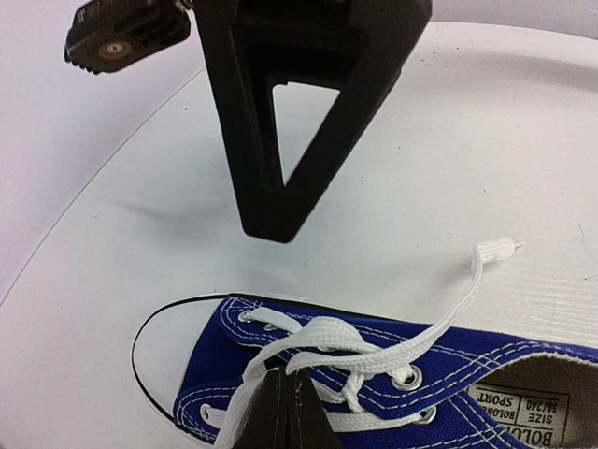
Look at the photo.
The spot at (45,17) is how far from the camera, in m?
Looks like 0.315 meters.

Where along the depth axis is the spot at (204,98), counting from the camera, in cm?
44.4 centimeters.

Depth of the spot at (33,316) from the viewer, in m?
About 0.262 meters.

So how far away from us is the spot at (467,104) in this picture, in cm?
That's 25.0 centimeters.

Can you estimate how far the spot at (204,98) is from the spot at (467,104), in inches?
Straight line: 14.1 inches.

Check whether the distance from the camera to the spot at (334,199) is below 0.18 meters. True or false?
False

